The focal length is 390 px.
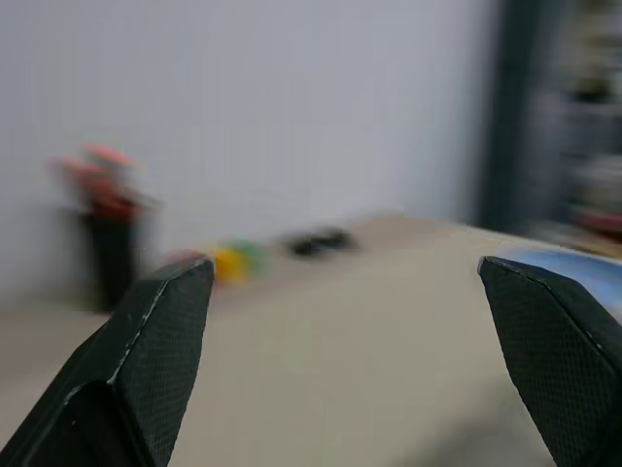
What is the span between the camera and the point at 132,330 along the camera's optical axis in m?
0.06

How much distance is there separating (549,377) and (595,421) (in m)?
0.01

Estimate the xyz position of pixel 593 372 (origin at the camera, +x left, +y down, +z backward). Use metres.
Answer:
(-0.046, 0.022, -0.062)

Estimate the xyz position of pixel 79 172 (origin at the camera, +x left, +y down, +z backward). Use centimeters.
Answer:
(27.0, -7.2, -43.8)

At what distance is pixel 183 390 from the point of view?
80mm

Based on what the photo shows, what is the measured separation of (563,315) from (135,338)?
0.245ft

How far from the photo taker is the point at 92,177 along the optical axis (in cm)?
43.0

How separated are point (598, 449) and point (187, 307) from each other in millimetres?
80

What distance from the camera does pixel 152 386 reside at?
6.6 cm

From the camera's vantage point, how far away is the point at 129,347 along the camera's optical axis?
0.06m

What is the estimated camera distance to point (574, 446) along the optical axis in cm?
6.6

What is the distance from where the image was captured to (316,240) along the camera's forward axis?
69.7 centimetres

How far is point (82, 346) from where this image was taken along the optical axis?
63 mm

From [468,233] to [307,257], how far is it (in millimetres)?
349

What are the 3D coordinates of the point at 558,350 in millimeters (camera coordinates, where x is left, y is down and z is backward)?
(-45, 21, -70)

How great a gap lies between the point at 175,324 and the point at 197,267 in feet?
0.06

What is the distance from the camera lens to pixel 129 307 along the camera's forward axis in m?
0.07
